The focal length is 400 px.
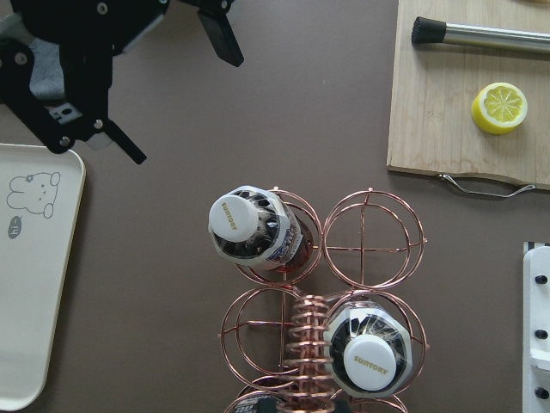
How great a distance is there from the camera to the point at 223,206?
0.950 feet

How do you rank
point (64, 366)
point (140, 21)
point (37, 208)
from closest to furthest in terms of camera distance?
1. point (140, 21)
2. point (64, 366)
3. point (37, 208)

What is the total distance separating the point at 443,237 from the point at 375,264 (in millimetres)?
87

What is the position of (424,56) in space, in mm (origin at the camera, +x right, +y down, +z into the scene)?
(193, -197, 515)

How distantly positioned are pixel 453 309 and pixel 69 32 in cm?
45.1

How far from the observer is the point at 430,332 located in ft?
1.482

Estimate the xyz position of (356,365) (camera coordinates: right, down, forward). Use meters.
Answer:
(0.055, 0.107, 0.274)

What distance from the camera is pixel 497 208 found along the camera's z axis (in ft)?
1.580

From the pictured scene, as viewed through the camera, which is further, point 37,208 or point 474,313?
point 37,208

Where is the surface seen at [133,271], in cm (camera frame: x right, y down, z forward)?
(-16.9, 7.4, 47.6)

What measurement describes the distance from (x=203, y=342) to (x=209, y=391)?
2.07 inches

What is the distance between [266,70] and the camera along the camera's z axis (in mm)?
532

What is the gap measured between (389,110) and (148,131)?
12.28 inches

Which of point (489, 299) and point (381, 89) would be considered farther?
point (381, 89)

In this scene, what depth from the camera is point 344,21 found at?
546 mm

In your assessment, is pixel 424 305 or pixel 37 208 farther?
pixel 37 208

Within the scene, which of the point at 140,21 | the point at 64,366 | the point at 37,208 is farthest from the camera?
the point at 37,208

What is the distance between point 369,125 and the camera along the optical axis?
1.674ft

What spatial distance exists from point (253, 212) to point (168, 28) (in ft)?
1.263

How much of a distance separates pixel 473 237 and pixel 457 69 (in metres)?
0.214

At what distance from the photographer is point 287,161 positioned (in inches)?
19.78

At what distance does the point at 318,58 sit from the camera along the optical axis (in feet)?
1.752

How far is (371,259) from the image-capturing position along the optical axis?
0.472 m
